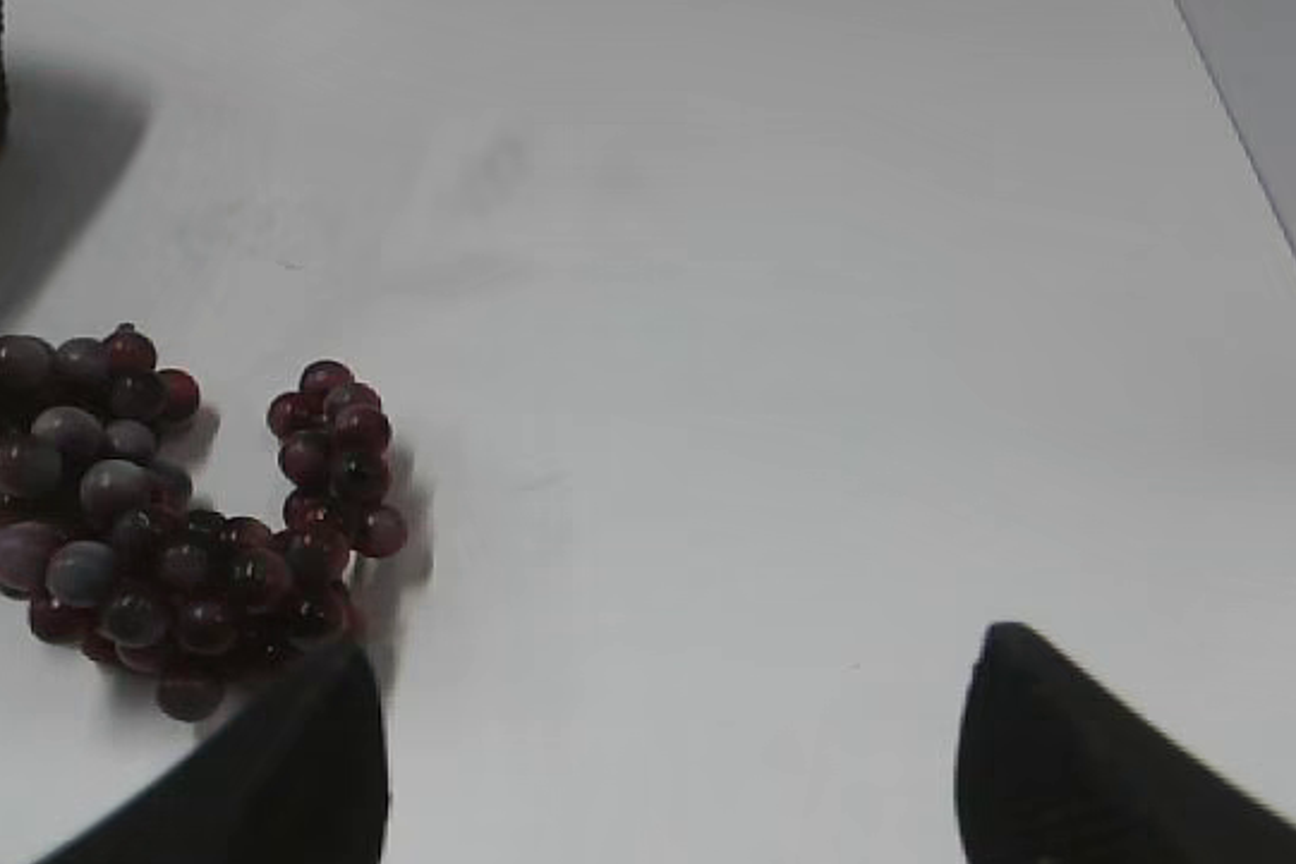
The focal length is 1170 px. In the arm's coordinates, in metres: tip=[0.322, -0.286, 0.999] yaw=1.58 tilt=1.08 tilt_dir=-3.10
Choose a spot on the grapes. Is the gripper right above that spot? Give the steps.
Grapes: pixel (125, 518)
Spot straight below the gripper: below the image
Error right in the image ≈ -0.161 m
Error up in the image ≈ 0.144 m
Image right, in the arm's axes = (cos(yaw), sin(yaw)) = (cos(1.58), sin(1.58)) = (-0.009, 1.000)
Image up, in the arm's axes = (-sin(yaw), cos(yaw)) = (-1.000, -0.009)
Move = error right × image right + error up × image up = -0.161 × (-0.009, 1.000) + 0.144 × (-1.000, -0.009) = (-0.143, -0.162) m
Target = tip + move = (0.322, -0.286) + (-0.143, -0.162) = (0.179, -0.448) m
Distance to move = √((-0.143)² + (-0.162)²) = 0.216 m
Lined up (within 0.02 m)? 0.216 ≥ 0.02, so no
